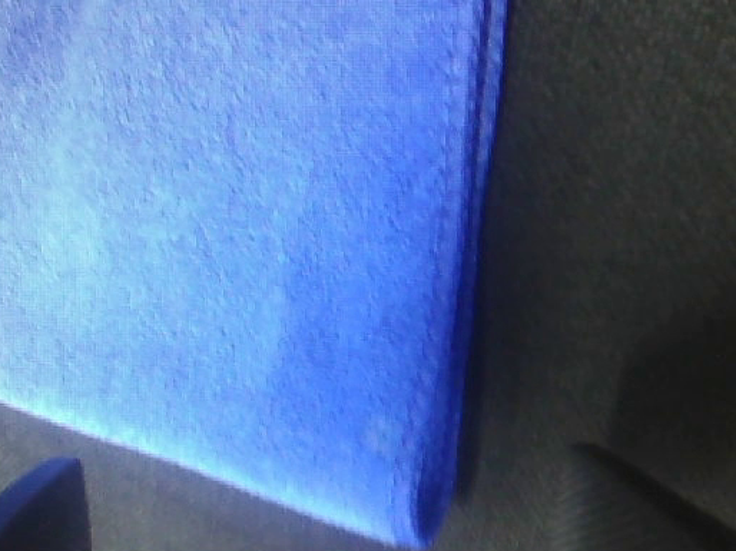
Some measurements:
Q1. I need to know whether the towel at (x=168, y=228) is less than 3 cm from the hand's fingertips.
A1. no

